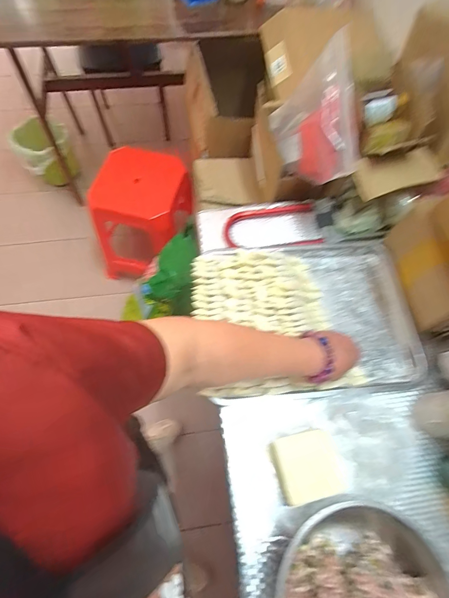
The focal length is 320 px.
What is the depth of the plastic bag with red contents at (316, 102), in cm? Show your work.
Edges: (339, 29), (350, 174)
Real span: about 27.3 cm
Span in pixels = sqrt((350 - 339)^2 + (174 - 29)^2) = 145 px
Distance = focal length * real span / span in pixels = 320 * 27.3 / 145 = 60.2 cm
